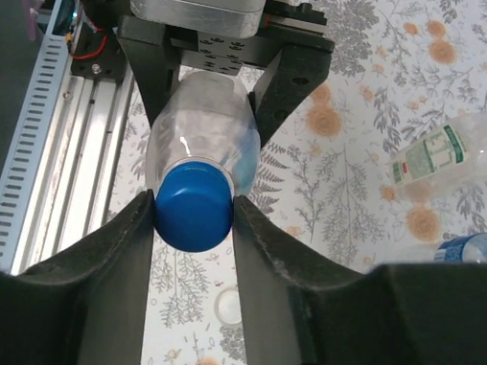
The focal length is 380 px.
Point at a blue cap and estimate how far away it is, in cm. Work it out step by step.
Pixel: (193, 206)
Edge pixels: (193, 161), (193, 252)
Size in pixels = 252 - 161 = 91 px
True size ≈ 3.5 cm
Depth = focal length * true size / size in pixels = 380 * 3.5 / 91 = 14.6 cm
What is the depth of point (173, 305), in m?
0.411
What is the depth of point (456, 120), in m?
0.367
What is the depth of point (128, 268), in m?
0.093
